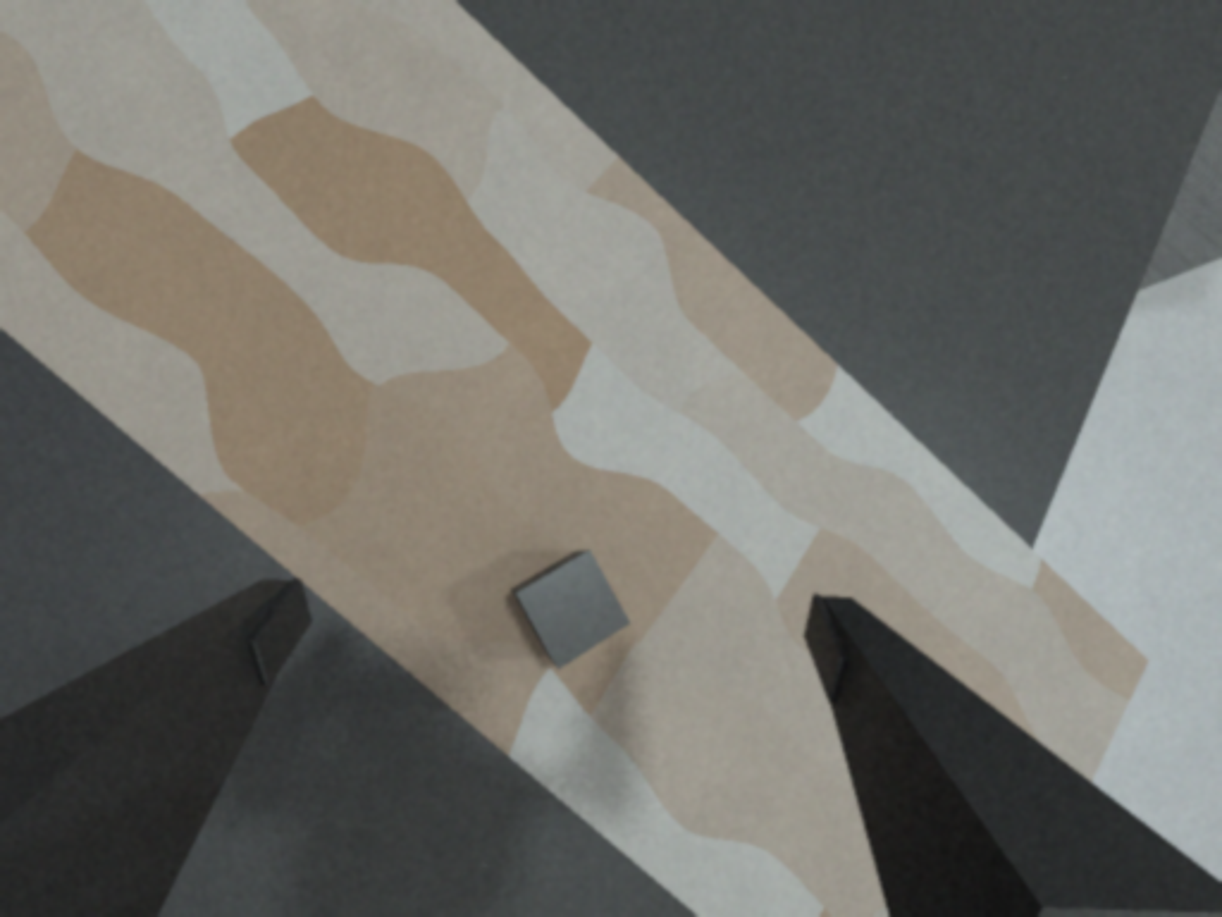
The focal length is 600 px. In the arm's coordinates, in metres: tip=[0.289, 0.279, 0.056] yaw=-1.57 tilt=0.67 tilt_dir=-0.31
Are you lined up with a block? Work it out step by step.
Block: at (571, 607)
Going straight down, the gripper lands at: (511, 581)
Gap right in the picture ≈ 0.019 m
Gap up in the picture ≈ -0.007 m
Picture right, in the arm's axes = (cos(yaw), sin(yaw)) = (cos(-1.57), sin(-1.57)) = (0.001, -1.000)
Picture up, in the arm's axes = (-sin(yaw), cos(yaw)) = (1.000, 0.001)
Move = gap right × picture right + gap up × picture up = 0.019 × (0.001, -1.000) + (-0.007) × (1.000, 0.001) = (-0.007, -0.019) m
Target = tip + move = (0.289, 0.279) + (-0.007, -0.019) = (0.282, 0.260) m
Length of the move = √((-0.007)² + (-0.019)²) = 0.02025 m
Lined up (within 0.02 m)? 0.02025 ≥ 0.02, so no
